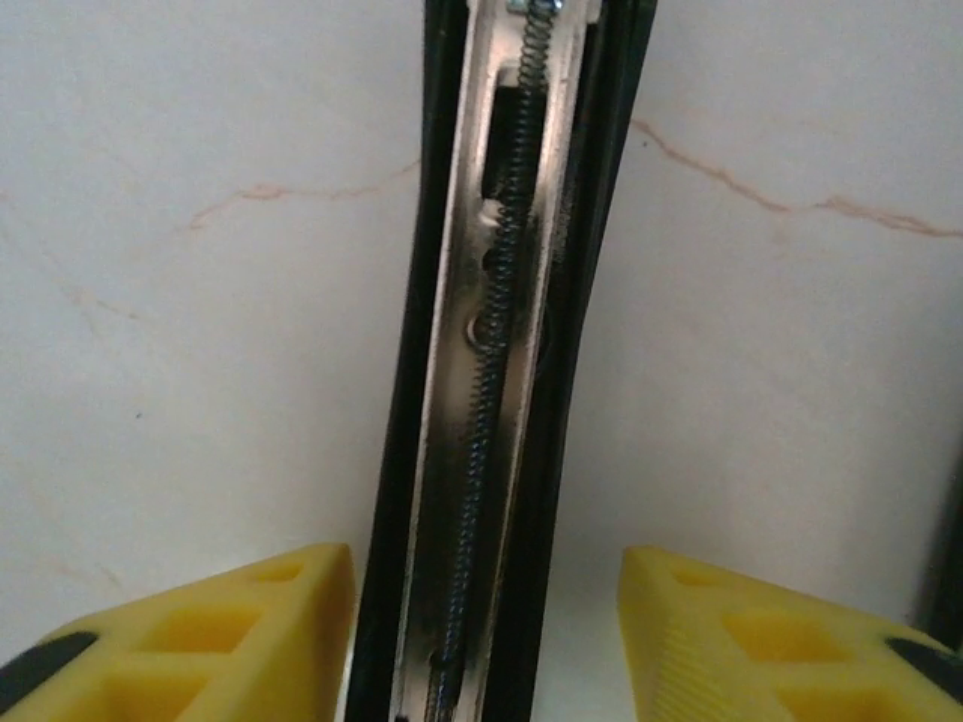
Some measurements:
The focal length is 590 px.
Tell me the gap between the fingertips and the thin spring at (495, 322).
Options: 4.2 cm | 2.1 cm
4.2 cm
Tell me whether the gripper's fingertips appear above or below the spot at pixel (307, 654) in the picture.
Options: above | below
above
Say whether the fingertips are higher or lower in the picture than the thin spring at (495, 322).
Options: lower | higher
lower
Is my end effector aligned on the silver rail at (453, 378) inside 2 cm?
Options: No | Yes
No
